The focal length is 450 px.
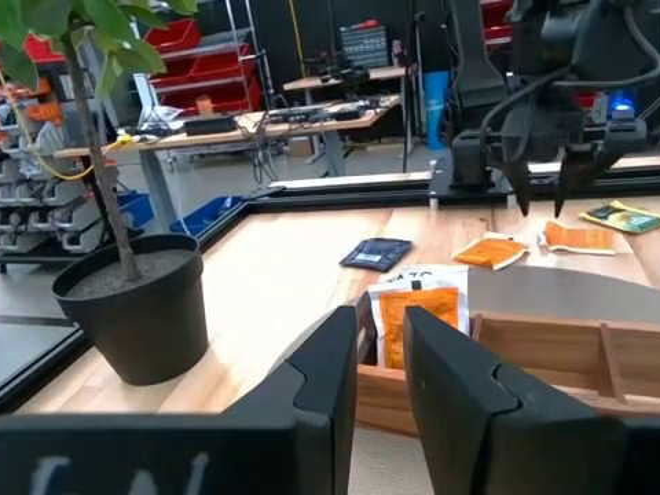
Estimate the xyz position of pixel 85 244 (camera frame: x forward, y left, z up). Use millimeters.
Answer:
(2723, 1481, 21)

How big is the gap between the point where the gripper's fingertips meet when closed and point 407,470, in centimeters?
19.2

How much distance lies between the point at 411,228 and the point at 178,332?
34.0 cm

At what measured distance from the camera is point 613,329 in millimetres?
274

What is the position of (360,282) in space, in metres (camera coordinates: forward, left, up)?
(0.483, -0.034, -0.038)

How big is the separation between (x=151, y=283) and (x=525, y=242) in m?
0.398

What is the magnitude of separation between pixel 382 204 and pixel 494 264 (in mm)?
259

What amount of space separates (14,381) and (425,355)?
43.1 cm

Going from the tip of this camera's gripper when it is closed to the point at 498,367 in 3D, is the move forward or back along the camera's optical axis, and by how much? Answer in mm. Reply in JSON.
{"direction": "back", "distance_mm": 39}

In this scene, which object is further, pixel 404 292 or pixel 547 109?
pixel 547 109

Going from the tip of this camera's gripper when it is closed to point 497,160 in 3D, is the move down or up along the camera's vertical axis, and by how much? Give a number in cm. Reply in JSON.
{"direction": "up", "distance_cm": 11.5}

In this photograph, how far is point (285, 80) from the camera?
4.158 m

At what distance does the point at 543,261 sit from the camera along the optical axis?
46.1cm

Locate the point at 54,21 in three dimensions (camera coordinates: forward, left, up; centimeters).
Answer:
(25.0, 15.4, 12.6)

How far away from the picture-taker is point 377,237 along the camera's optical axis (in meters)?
0.584

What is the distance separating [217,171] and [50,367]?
4.001 metres

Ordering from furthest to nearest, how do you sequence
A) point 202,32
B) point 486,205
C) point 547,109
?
point 202,32 > point 486,205 > point 547,109

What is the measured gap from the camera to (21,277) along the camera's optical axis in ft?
9.751

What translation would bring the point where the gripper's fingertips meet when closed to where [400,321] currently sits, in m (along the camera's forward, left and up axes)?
(0.189, -0.035, -0.029)

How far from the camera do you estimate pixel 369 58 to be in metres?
3.683

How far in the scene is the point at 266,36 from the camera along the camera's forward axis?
13.380 feet

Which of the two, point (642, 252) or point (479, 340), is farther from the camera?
point (642, 252)

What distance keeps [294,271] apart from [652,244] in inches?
15.37

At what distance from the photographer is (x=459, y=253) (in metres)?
0.502

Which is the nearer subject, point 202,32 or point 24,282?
point 24,282

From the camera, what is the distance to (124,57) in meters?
0.345

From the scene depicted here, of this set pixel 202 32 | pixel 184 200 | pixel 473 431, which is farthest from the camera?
pixel 202 32
